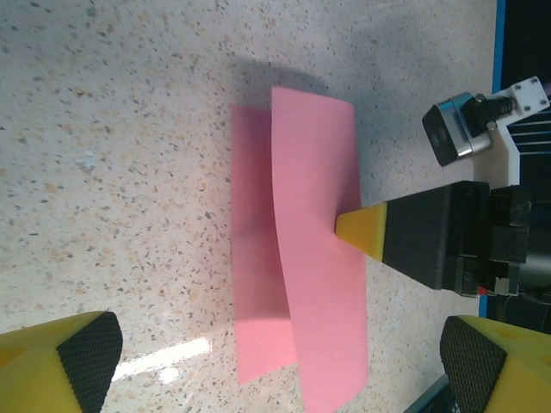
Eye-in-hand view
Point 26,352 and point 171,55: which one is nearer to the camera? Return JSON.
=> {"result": "point 26,352"}
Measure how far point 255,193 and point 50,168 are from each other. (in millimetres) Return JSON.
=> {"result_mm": 120}
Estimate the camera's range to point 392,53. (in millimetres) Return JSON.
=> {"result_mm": 348}
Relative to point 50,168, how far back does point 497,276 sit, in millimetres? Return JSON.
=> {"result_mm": 36}
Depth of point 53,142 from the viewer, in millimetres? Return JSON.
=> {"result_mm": 149}
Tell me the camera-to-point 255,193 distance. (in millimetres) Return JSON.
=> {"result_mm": 231}
